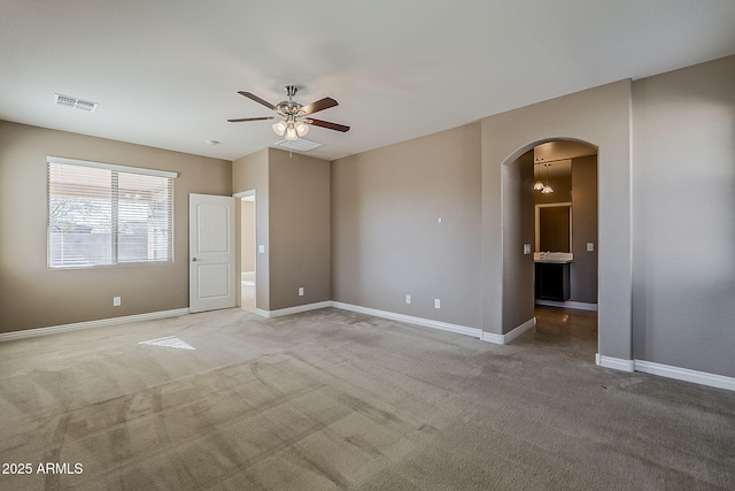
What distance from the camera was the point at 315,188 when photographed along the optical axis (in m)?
6.21

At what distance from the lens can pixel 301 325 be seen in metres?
4.92

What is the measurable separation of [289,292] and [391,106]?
3565 mm

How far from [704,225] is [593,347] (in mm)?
1722

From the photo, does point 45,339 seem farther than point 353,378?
Yes

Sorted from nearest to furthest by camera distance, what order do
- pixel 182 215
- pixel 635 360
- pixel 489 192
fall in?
pixel 635 360
pixel 489 192
pixel 182 215

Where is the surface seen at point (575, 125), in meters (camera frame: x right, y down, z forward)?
(2.22, -1.27, 3.45)

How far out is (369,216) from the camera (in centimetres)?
579

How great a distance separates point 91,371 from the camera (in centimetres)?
324

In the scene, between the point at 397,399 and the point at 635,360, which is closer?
the point at 397,399

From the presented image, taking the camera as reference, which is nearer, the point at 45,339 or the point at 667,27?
the point at 667,27

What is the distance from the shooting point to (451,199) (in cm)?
466

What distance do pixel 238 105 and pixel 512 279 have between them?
13.2 ft

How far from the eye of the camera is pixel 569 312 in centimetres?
582

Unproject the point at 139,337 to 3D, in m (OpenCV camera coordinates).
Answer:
(-3.09, 1.25, 4.39)

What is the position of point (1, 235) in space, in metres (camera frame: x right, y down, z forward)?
(-4.79, -0.14, 4.23)

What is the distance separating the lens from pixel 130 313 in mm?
5219

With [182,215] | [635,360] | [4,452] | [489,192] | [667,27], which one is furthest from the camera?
[182,215]

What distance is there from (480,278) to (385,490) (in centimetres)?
313

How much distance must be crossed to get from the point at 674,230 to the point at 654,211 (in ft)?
0.80

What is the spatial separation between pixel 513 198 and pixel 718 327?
89.3 inches

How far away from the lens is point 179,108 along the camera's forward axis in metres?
3.82

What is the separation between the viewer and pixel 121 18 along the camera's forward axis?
2.29 metres
